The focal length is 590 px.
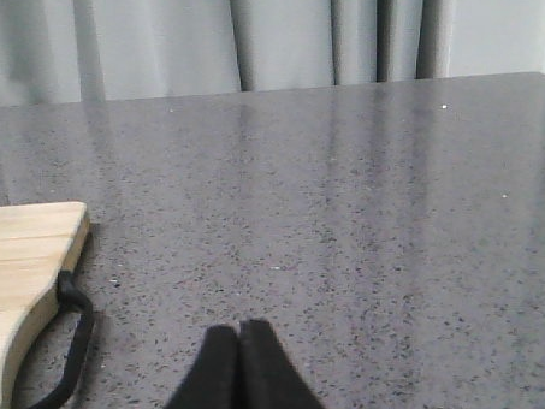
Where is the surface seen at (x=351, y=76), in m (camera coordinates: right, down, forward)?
(0.094, -0.152, 0.704)

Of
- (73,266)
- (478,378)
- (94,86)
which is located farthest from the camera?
(94,86)

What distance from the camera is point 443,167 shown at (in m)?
0.449

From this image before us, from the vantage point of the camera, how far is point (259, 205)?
398mm

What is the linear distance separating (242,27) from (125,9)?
0.134 metres

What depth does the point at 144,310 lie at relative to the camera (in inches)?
11.31

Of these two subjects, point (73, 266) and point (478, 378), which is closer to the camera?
point (478, 378)

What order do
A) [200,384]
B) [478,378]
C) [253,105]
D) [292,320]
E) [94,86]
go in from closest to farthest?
[200,384] → [478,378] → [292,320] → [253,105] → [94,86]

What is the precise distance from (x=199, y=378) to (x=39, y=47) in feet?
2.183

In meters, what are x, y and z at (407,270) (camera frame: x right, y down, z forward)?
(0.071, 0.035, 0.316)

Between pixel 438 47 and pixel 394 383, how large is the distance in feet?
1.829

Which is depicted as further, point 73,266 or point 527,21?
point 527,21

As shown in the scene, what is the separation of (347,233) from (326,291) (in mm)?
65

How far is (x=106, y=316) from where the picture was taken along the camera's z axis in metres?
0.283

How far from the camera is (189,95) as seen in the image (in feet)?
2.263

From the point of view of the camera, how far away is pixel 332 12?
67.7 cm

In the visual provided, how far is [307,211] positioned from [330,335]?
132mm

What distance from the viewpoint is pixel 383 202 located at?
0.395 meters

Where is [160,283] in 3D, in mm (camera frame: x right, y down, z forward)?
(-60, 42, 311)

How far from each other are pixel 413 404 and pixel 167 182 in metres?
0.269

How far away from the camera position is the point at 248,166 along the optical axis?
1.528 ft

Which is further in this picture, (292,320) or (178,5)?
(178,5)

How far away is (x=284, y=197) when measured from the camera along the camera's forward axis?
40.9 cm
